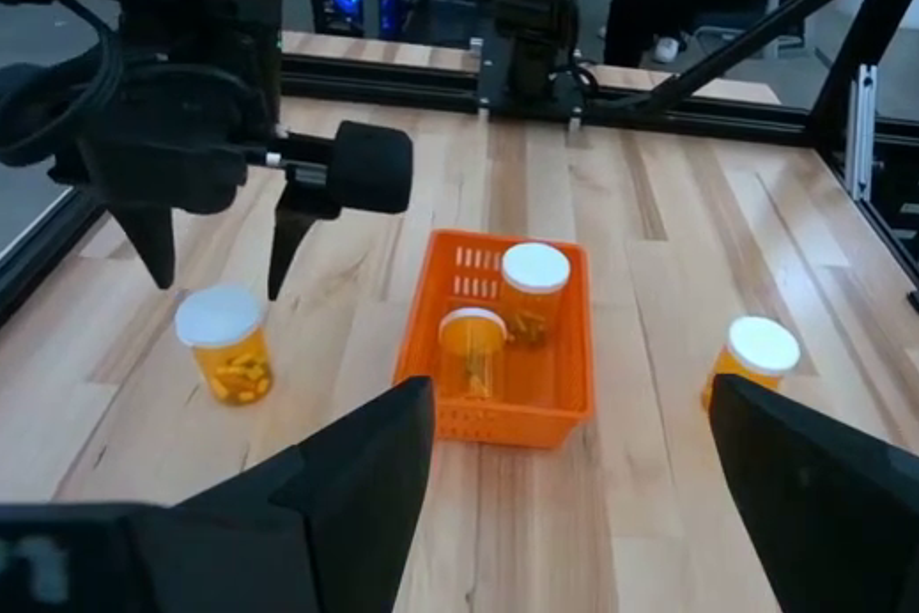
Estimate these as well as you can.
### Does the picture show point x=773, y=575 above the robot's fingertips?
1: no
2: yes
1

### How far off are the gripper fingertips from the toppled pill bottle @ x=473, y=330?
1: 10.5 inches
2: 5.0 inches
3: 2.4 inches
1

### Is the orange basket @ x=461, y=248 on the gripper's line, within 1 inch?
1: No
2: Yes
1

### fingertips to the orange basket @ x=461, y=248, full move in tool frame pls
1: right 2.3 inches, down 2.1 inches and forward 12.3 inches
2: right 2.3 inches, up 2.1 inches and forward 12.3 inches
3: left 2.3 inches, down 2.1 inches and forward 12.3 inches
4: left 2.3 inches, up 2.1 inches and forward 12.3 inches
3

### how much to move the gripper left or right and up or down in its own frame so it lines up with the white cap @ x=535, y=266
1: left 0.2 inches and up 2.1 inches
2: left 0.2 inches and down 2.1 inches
2

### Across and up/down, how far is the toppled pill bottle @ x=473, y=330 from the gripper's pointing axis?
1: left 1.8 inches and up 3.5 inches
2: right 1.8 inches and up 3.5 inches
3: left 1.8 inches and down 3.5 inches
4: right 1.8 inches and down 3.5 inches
3

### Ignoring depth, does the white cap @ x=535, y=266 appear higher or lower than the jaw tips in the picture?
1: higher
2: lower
1

